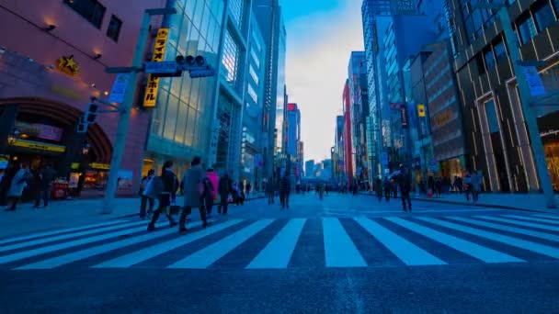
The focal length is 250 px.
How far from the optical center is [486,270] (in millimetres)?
2877

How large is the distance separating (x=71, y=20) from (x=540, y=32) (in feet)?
109

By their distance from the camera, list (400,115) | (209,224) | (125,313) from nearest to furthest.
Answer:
(125,313)
(209,224)
(400,115)

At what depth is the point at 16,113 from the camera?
12.3m

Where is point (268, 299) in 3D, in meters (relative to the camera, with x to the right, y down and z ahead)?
(-0.09, 1.27, 2.18)

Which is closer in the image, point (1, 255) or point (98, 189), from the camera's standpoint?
point (1, 255)

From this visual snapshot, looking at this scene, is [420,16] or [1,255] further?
[420,16]

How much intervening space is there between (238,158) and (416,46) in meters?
41.2

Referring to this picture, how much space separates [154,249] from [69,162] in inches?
616

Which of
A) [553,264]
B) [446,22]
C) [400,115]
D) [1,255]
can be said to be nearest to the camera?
[553,264]

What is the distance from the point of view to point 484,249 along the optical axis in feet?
12.6

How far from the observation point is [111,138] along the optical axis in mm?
17312

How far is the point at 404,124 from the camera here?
1660 inches

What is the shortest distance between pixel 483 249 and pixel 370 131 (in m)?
74.5

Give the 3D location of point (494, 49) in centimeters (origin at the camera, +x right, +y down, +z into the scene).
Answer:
(2151, -1082, 2459)

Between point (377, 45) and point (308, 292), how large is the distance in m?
73.6

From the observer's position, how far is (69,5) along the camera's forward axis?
568 inches

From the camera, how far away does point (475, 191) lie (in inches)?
565

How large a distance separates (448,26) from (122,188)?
43740 millimetres

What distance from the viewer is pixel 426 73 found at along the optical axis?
1511 inches

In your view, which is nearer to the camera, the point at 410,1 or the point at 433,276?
the point at 433,276

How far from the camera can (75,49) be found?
14.8 meters

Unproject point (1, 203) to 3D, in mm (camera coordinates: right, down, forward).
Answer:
(-13347, 2228, 11781)
